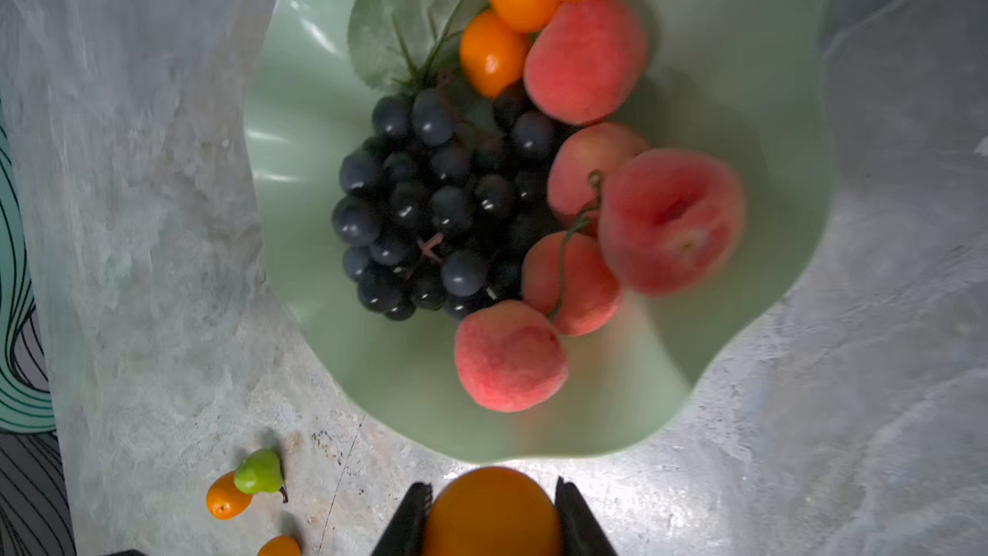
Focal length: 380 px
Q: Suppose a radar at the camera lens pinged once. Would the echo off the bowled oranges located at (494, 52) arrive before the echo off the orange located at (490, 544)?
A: No.
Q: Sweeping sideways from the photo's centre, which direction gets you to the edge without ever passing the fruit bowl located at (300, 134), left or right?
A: Right.
